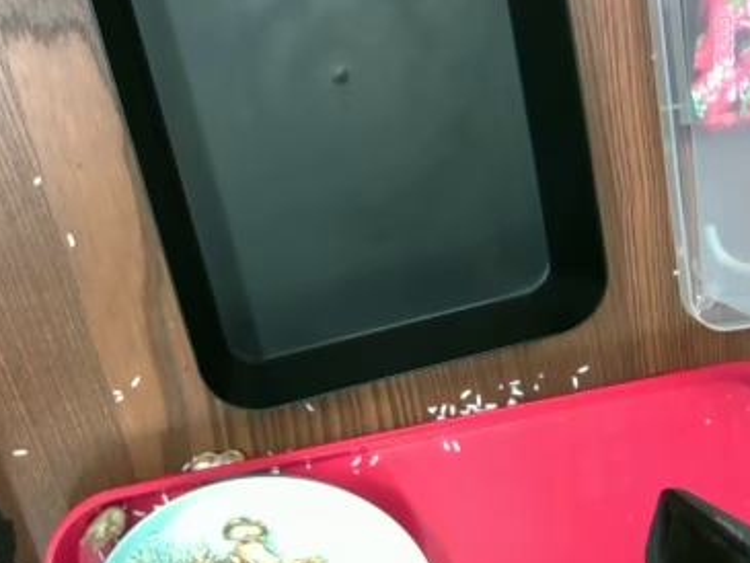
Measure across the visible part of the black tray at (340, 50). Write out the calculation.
Actual size ≈ 20.9 cm
Edges: (142, 169), (574, 61)
Apparent size = √((574 − 142)² + (169 − 61)²) = 445 px
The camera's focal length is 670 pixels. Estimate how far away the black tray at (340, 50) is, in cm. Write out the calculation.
Depth = focal length × actual size / apparent size = 670 × 20.9 / 445 = 31.5 cm
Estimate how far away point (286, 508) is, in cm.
34.5
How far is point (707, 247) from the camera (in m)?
0.338
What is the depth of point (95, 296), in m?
0.323
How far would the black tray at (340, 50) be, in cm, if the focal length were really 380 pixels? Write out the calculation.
Depth = focal length × actual size / apparent size = 380 × 20.9 / 445 = 17.8 cm
